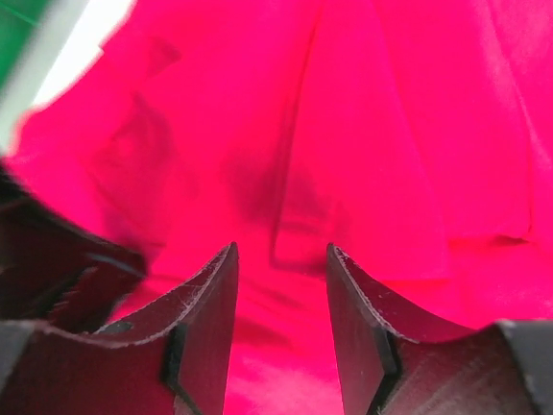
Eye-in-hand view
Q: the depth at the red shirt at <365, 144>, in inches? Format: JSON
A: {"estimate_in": 6}
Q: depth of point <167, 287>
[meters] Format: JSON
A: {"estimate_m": 0.19}
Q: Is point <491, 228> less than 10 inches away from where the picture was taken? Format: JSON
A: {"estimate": true}
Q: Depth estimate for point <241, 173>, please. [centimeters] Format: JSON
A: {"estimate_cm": 17}
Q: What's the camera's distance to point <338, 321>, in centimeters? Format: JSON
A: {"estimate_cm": 11}
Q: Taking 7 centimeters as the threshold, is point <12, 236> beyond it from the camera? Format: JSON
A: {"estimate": true}
